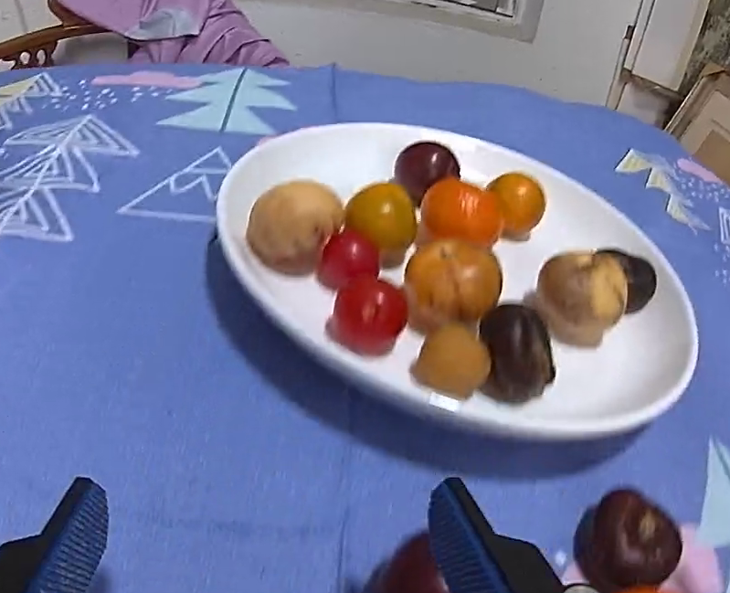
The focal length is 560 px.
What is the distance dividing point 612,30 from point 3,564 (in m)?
1.651

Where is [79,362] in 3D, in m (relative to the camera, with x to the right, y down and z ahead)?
(-0.116, 0.026, 0.207)

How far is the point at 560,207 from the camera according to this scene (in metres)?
0.357

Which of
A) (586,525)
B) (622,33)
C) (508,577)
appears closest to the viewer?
(508,577)

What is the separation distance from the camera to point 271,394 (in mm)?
215

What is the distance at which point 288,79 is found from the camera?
0.483 m

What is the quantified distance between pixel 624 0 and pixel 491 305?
1463mm

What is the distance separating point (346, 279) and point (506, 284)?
98mm

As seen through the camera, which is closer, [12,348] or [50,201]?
[12,348]

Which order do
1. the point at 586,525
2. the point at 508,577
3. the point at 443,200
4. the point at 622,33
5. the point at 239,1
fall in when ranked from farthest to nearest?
the point at 622,33, the point at 239,1, the point at 443,200, the point at 586,525, the point at 508,577

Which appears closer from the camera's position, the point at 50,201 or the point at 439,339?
the point at 439,339

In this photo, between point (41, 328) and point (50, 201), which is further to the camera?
point (50, 201)

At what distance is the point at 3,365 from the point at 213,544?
0.391 feet

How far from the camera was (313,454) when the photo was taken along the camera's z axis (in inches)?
7.79

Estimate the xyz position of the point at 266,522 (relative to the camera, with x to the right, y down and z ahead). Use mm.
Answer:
(-31, 74, 172)

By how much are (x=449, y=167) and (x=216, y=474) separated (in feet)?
0.742

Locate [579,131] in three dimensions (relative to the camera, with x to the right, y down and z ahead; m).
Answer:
(0.236, -0.179, 0.559)

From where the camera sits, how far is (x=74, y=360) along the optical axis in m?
0.206

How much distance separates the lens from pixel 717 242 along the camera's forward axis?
44.6cm

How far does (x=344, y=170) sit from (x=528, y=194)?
0.370ft

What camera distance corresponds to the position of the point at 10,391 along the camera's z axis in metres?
0.187

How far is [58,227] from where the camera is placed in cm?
27.3

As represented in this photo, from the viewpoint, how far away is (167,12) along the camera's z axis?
885 millimetres
